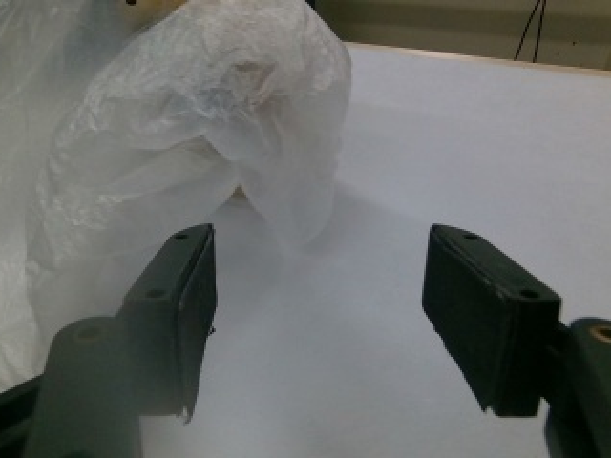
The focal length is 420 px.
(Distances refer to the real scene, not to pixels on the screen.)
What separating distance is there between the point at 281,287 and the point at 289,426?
0.076 meters

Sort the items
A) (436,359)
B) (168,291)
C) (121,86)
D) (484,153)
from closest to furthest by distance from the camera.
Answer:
(168,291)
(121,86)
(436,359)
(484,153)

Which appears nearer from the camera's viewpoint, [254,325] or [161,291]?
[161,291]

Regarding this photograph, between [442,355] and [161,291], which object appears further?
[442,355]

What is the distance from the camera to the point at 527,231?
0.773 feet

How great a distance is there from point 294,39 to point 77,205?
10.9cm

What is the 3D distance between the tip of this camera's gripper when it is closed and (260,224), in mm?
157

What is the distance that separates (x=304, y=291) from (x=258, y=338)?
0.117ft

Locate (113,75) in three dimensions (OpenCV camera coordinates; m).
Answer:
(-0.069, -0.056, 0.146)

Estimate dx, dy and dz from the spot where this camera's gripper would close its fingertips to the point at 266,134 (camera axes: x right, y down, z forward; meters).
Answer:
(-0.018, -0.043, 0.046)

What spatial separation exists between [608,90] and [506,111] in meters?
0.087

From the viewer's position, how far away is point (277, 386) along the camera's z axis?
0.589ft

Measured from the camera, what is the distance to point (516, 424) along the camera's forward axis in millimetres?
158

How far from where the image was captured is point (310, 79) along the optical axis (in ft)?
0.577

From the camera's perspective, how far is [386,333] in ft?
0.639

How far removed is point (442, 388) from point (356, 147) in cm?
20.3

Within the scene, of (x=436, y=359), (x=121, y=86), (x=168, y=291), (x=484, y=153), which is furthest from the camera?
(x=484, y=153)

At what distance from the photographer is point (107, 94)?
0.455 ft

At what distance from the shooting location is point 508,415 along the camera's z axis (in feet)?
0.254

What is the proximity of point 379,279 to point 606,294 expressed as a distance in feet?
0.339

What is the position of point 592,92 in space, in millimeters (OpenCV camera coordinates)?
(236, -112, 352)

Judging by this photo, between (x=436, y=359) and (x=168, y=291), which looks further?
(x=436, y=359)

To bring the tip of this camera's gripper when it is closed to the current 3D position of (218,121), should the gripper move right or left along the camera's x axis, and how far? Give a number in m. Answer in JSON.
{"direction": "left", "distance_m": 0.033}

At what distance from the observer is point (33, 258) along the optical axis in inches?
5.57

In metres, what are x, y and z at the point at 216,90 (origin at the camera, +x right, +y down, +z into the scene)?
(-0.031, -0.049, 0.144)

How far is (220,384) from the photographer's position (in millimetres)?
183

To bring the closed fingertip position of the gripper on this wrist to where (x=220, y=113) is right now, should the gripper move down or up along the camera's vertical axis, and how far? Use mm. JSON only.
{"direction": "up", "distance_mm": 47}
